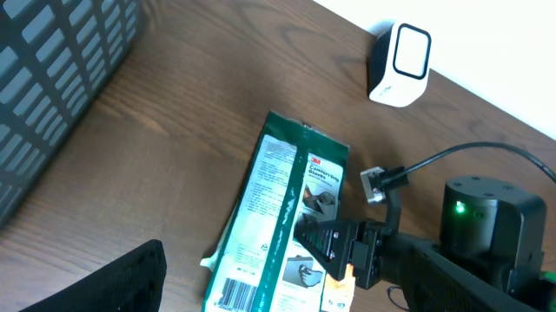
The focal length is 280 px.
Is the green packet @ (269, 276) positioned less than 140 millimeters from the arm's fingertips? Answer: no
how far is the barcode @ (238, 293) off the gripper centerline, left or right? Answer: left 48 millimeters
how far forward must the claw go to be level with the barcode @ (238, 293) Answer: 153 millimeters
